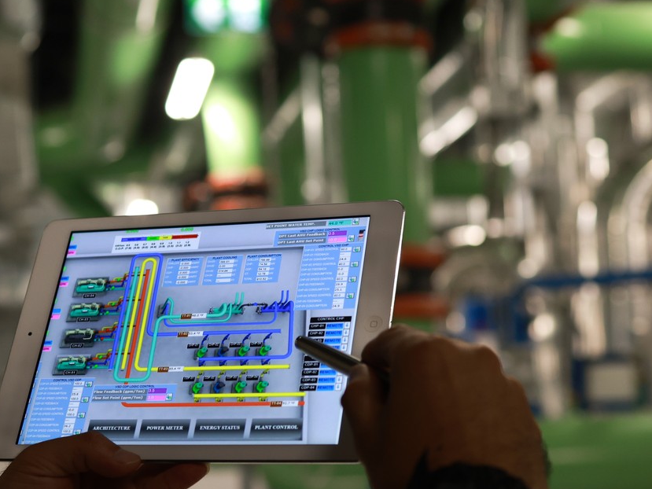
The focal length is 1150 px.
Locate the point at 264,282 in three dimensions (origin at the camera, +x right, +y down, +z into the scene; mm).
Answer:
(-53, 33, 980)

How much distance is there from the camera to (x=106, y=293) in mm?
1004

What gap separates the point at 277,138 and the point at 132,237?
17.4ft

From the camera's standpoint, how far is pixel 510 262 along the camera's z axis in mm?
3657

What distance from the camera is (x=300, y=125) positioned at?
6.42 m

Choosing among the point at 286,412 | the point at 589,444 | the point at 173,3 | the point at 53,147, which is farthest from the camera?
the point at 53,147

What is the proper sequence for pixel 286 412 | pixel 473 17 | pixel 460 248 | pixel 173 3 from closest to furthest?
pixel 286 412, pixel 473 17, pixel 460 248, pixel 173 3

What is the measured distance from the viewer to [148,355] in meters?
0.96

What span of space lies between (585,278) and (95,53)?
2601 millimetres

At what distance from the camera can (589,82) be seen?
22.1ft

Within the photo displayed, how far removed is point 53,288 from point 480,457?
0.47 meters

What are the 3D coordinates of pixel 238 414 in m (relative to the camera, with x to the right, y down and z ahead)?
(-0.07, 0.14, 0.92)

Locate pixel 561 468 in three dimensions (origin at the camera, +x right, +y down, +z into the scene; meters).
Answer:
(0.61, 0.58, 3.01)

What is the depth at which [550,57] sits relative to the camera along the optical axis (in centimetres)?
435

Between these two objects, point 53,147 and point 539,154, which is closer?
point 539,154

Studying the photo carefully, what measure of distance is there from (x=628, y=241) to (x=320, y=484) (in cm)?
327

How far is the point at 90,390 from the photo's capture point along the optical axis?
0.96 meters

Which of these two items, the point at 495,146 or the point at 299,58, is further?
the point at 299,58

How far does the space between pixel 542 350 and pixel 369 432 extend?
3.47 m

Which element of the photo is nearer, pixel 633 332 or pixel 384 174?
pixel 384 174

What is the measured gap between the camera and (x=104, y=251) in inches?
40.5

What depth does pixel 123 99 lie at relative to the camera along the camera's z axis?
216 inches

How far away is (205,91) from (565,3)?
158 centimetres
